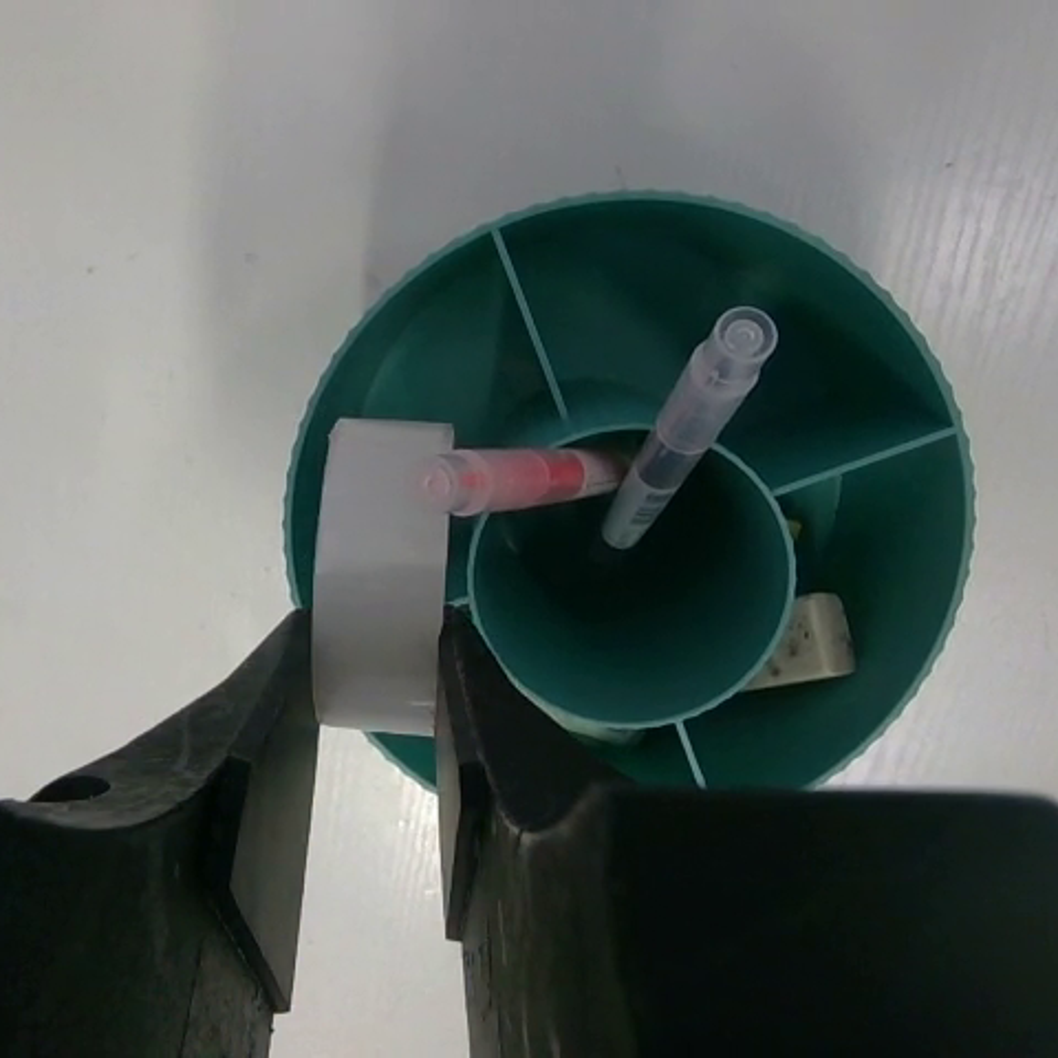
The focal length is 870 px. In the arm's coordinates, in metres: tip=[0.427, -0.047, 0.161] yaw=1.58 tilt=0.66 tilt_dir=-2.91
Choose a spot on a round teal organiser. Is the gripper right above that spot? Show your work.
Round teal organiser: at (497, 347)
Where the gripper would land: (377, 633)
Offset right in the image ≈ 0.008 m
Offset up in the image ≈ 0.045 m
Image right, in the arm's axes = (cos(yaw), sin(yaw)) = (cos(1.58), sin(1.58)) = (-0.009, 1.000)
Image up, in the arm's axes = (-sin(yaw), cos(yaw)) = (-1.000, -0.009)
Move = offset right × image right + offset up × image up = 0.008 × (-0.009, 1.000) + 0.045 × (-1.000, -0.009) = (-0.045, 0.008) m
New position = tip + move = (0.427, -0.047) + (-0.045, 0.008) = (0.382, -0.039) m
Distance to move = √((-0.045)² + 0.008²) = 0.046 m
Lined up (within 0.02 m)? 0.046 ≥ 0.02, so no
